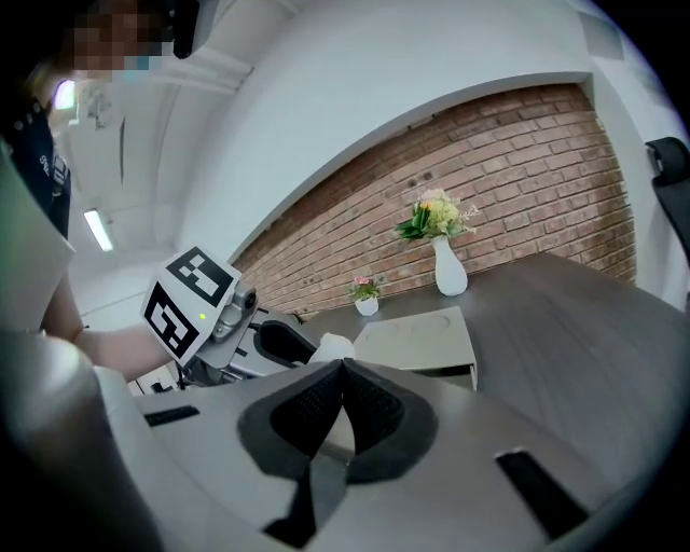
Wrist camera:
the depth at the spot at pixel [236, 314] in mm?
138
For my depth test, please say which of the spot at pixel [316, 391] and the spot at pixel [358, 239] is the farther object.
spot at pixel [358, 239]
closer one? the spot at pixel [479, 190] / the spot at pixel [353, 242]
spot at pixel [479, 190]
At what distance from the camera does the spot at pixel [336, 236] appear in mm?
837
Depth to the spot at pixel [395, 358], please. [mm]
258
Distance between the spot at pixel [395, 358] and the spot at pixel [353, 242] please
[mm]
630
